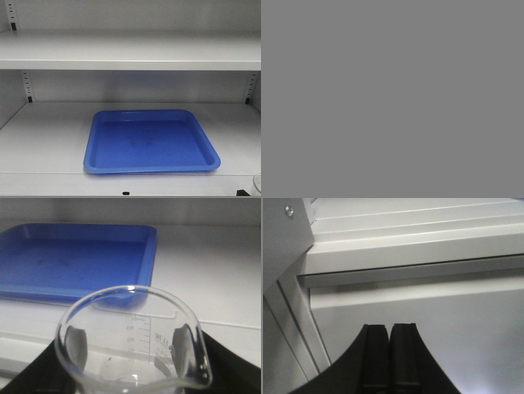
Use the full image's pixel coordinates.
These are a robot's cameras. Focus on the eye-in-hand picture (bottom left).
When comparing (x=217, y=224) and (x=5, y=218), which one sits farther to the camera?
(x=5, y=218)

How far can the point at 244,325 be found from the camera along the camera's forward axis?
235mm

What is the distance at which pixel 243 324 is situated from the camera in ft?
0.782

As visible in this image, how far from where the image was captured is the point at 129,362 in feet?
0.632

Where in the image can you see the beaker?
(134, 317)

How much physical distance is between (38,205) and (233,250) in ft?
1.737

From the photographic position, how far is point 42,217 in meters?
0.599

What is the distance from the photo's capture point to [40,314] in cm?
25.7

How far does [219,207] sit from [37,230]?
444 millimetres

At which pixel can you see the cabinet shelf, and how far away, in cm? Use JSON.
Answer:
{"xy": [212, 267], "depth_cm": 34.9}

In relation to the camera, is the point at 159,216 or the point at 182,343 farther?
the point at 159,216

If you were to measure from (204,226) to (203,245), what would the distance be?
0.127 meters

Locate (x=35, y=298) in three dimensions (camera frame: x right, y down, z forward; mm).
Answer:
(-131, 12, 278)

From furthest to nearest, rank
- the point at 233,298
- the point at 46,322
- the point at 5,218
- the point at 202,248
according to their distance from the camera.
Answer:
the point at 5,218
the point at 202,248
the point at 233,298
the point at 46,322

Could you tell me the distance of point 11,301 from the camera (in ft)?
0.921

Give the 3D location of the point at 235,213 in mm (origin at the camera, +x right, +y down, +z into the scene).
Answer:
(260, -190, 508)

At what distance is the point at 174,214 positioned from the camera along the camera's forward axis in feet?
1.749

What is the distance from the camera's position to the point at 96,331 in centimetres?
13.1

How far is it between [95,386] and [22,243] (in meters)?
0.461
